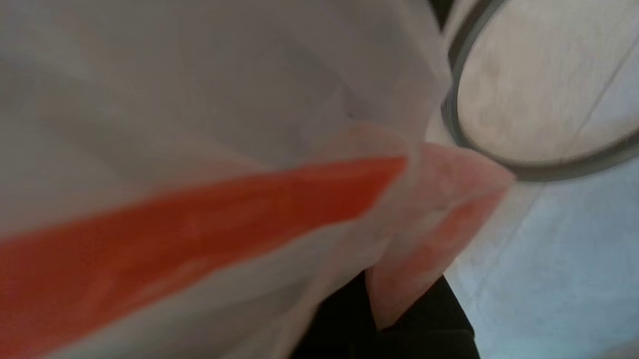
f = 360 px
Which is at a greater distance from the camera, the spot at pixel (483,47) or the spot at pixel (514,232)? The spot at pixel (514,232)
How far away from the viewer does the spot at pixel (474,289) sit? 528mm
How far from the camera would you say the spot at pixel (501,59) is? 310mm
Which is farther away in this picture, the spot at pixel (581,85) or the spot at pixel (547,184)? The spot at pixel (547,184)
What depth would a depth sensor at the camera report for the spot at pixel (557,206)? 450mm
